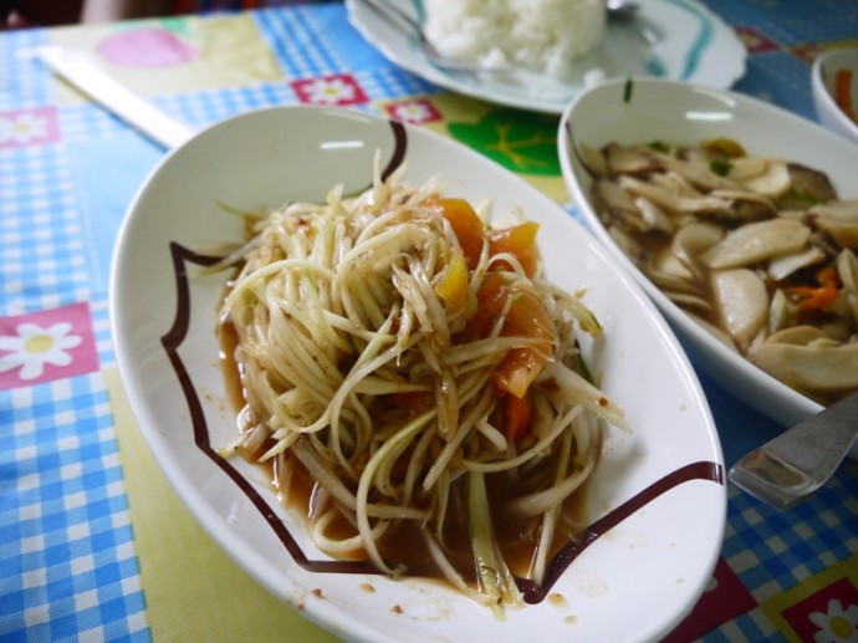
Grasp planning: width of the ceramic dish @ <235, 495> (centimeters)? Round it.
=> 15 cm
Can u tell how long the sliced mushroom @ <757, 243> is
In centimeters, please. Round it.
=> 5 cm
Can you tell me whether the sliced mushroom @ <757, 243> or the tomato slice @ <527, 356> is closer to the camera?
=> the tomato slice
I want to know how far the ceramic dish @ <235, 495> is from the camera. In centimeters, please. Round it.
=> 29 cm
